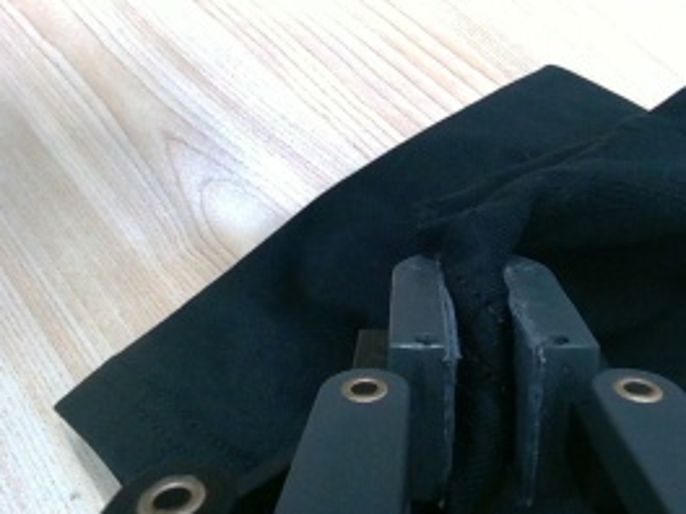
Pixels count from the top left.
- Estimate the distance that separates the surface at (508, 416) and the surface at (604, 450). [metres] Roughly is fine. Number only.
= 0.03
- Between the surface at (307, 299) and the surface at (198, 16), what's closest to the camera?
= surface at (307, 299)
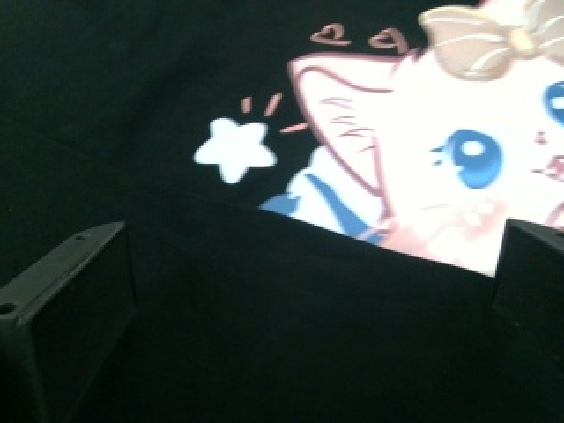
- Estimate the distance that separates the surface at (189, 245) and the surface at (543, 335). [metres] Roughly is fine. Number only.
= 0.08
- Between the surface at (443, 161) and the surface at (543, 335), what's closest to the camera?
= surface at (543, 335)
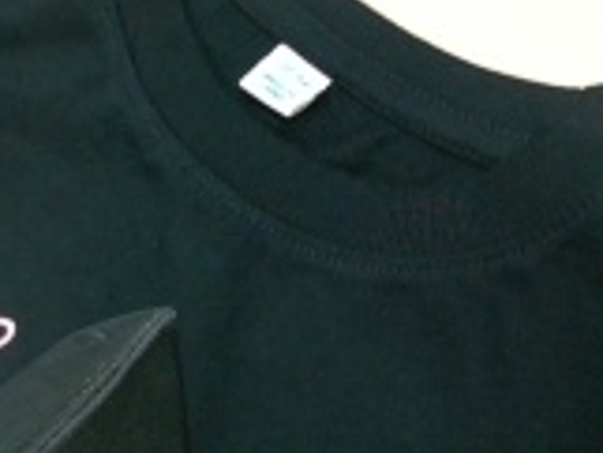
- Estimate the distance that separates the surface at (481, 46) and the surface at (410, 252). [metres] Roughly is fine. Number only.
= 0.05
